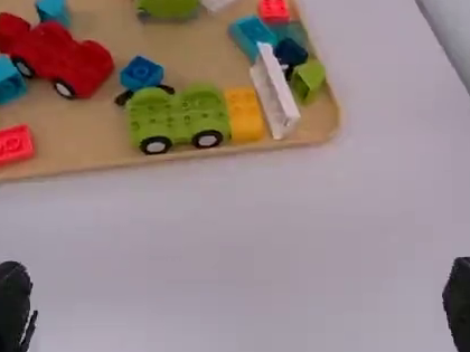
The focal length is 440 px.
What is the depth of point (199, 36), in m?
0.511
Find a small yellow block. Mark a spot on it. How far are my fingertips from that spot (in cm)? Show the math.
Where the fingertips would meet: at (240, 284), depth ≈ 9.5 cm
Small yellow block: at (242, 101), depth ≈ 43.9 cm
Ahead = object depth − fingertip depth = 43.9 − 9.5 = 34.4 cm
Right of the fingertips ≈ 0.4 cm
Down from the fingertips ≈ -5.7 cm
Total distance = √(ahead² + right² + down²) = √(34.4² + 0.4² + (-5.7)²) = 34.9 cm
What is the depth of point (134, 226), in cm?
37.5
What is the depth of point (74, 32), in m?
0.497
